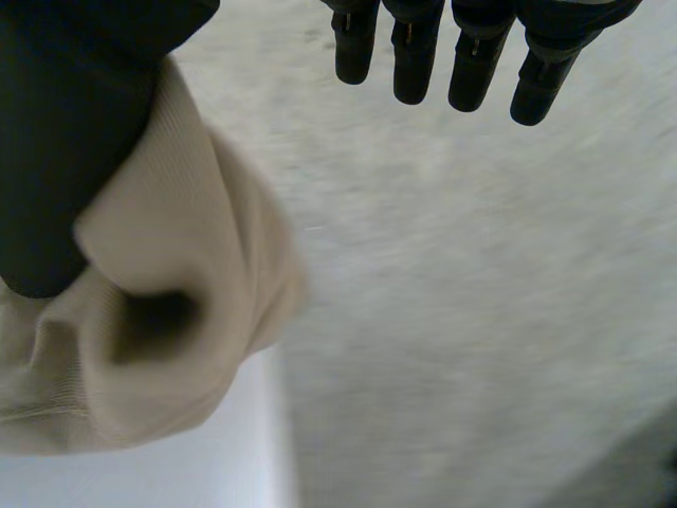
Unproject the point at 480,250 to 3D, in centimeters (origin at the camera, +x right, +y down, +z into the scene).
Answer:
(21.3, 0.0, 60.8)

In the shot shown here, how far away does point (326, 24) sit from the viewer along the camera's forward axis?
45.4 centimetres

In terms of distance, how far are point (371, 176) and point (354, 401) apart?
0.370m

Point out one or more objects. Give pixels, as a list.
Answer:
- beige garment (179, 318)

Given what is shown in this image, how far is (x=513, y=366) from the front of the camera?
0.716 meters

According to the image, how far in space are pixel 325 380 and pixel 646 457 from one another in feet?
2.596

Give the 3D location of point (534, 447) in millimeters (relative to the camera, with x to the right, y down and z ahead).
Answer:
(394, 388, 815)

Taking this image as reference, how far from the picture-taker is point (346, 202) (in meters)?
0.539

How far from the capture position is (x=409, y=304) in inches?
24.43

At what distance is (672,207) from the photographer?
0.650 meters

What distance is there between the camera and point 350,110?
49.4cm

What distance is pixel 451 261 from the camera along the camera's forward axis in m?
0.606

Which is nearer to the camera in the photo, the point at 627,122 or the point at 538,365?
the point at 627,122

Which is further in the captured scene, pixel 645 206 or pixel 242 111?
pixel 645 206

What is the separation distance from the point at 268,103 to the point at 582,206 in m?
0.477

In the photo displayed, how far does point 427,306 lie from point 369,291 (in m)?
0.099

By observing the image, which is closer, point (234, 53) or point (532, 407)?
point (234, 53)

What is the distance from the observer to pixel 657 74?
0.555 meters
